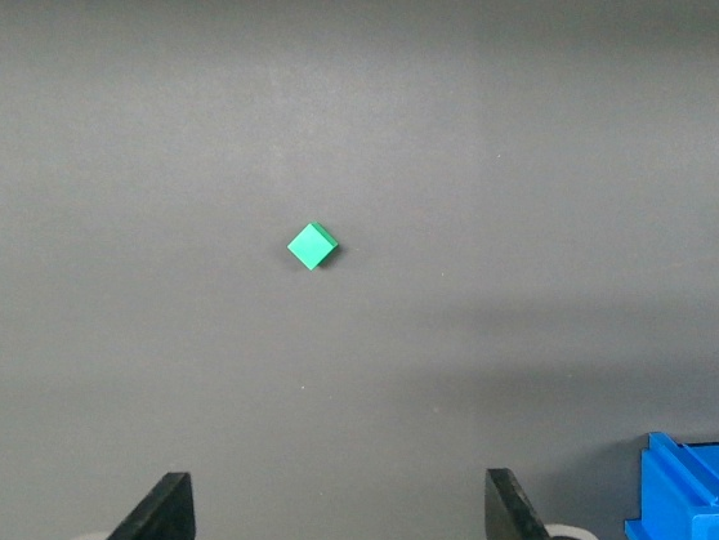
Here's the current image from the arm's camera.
Do you know how wide the green cube is?
(A) 4.1 centimeters
(B) 1.1 centimeters
(C) 2.1 centimeters
Answer:
A
Give me the range from the camera to the green cube.
(A) 24.4 centimeters
(B) 52.1 centimeters
(C) 110.9 centimeters
(D) 236.4 centimeters
Answer:
B
